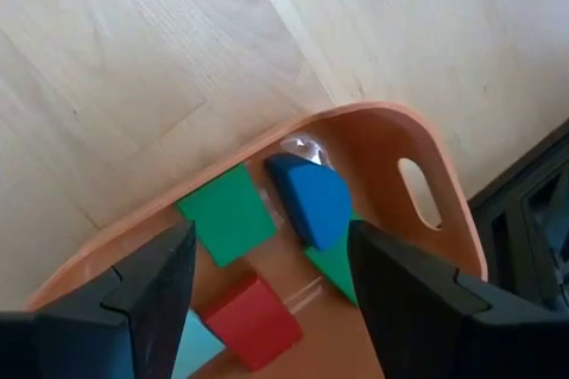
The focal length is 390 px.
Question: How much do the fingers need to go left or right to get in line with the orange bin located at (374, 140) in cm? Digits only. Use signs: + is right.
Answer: 4

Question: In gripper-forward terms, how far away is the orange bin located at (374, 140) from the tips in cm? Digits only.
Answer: 5

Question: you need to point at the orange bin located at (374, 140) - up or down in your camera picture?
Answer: up

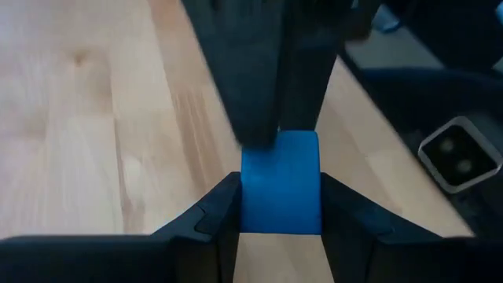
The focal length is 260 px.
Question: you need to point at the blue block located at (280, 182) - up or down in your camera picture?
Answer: up

